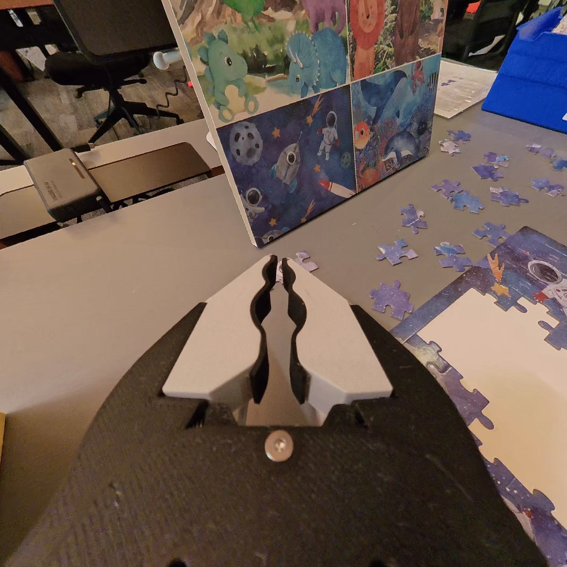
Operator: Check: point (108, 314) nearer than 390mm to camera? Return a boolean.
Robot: True
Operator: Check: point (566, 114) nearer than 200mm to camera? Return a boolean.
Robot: False
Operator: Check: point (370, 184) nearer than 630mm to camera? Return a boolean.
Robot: True
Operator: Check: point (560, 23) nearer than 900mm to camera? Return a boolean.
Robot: True
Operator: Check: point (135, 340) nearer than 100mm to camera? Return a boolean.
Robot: False
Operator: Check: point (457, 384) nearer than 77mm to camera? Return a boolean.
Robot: False
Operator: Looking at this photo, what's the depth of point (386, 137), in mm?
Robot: Its depth is about 290mm.
